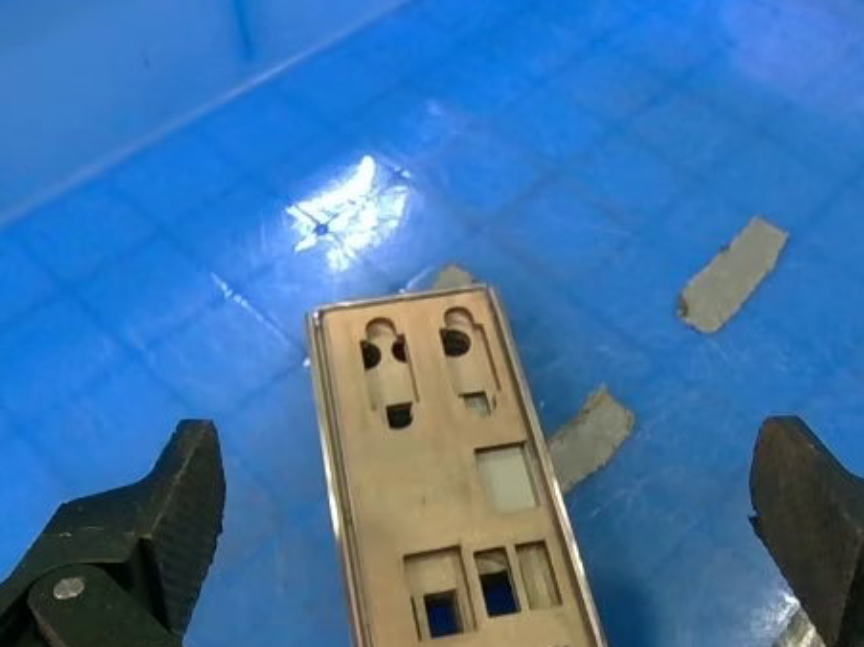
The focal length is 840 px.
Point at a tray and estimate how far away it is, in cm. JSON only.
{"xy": [468, 554], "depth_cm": 16.7}
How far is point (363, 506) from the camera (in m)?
0.174
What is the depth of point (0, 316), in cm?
22.9
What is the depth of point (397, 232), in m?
0.246
